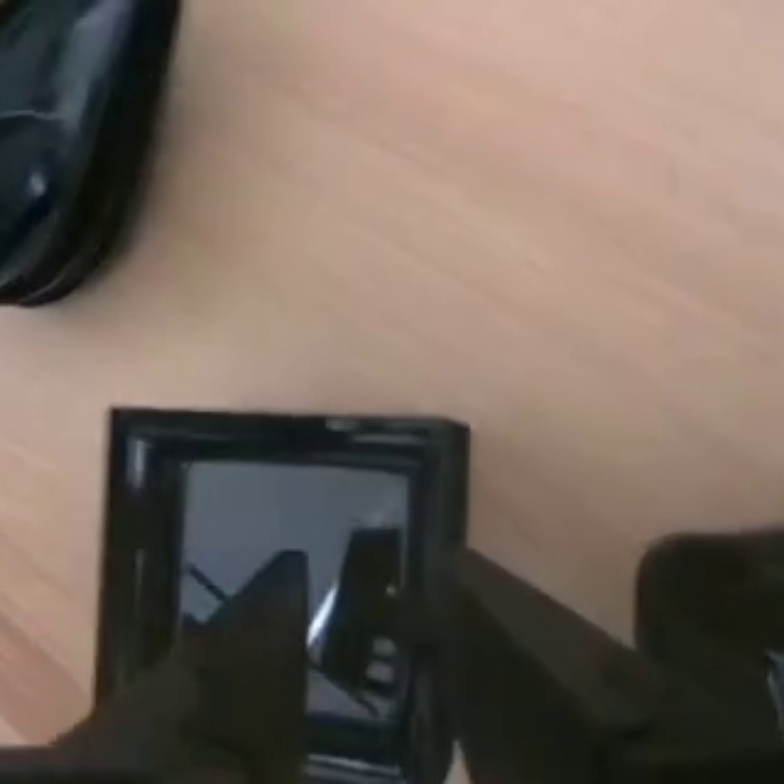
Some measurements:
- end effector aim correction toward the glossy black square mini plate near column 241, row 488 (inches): left by 0.8 / up by 0.0
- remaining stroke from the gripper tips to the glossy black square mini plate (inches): 1.2
